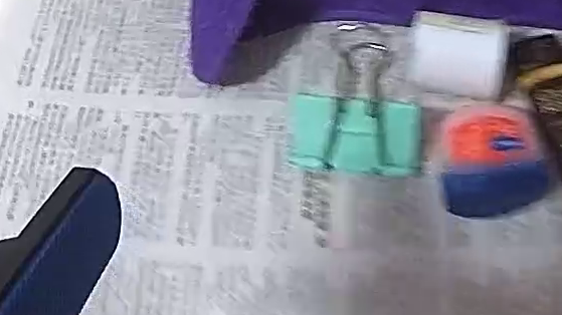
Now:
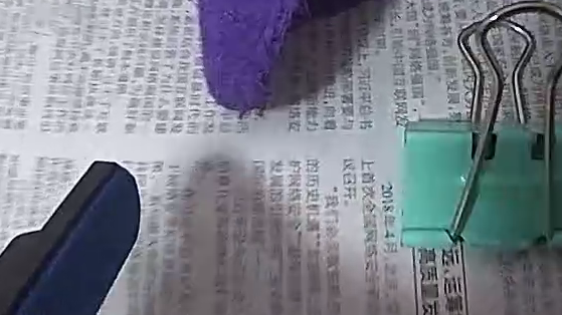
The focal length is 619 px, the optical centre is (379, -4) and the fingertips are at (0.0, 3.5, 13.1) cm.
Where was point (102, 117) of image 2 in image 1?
[124, 86]
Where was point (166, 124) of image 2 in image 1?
[164, 91]
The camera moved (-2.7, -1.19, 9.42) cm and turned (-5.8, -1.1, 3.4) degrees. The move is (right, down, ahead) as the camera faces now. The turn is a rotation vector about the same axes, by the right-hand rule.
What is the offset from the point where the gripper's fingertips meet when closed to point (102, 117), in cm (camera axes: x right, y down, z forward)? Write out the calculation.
Same point in image 1: (124, 86)
Lens distortion: large, but it mostly cancels out here
Without the rotation = (124, 86) rotated by (5.8, 1.1, -3.4) degrees = (144, 37)
Shift in y = 37 - 117 = -80 px
Pixels from centre = 37 - (-4) = 41 px
Depth = (focal length * move down - pixels from centre * move ahead) / shift = (619 * (-1.19) - 41 * 9.42) / (-80) = (-736.61 - 386.22) / (-80) = -1122.83 / (-80) = 14.0 cm
Right of the camera: about -6.9 cm
Down from the camera: about 3.0 cm
Offset = (right, down, depth) - fingertips = (-6.9, 3.0, 14.0) - (0.0, 3.5, 13.1) = (-6.9, -0.5, 0.9) cm
Between the fingers? no
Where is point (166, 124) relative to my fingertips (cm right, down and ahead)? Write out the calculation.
Same point in image 1: (164, 91)
Lens distortion: large, but it mostly cancels out here
Without the rotation = (164, 91) rotated by (5.8, 1.1, -3.4) degrees = (184, 39)
Shift in y = 39 - 124 = -85 px
Pixels from centre = 39 - (-4) = 43 px
Depth = (focal length * move down - pixels from centre * move ahead) / shift = (619 * (-1.19) - 43 * 9.42) / (-85) = (-736.61 - 405.06) / (-85) = -1141.67 / (-85) = 13.4 cm
Right of the camera: about -4.9 cm
Down from the camera: about 2.9 cm
Offset = (right, down, depth) - fingertips = (-4.9, 2.9, 13.4) - (0.0, 3.5, 13.1) = (-4.9, -0.6, 0.3) cm
Between the fingers? maybe
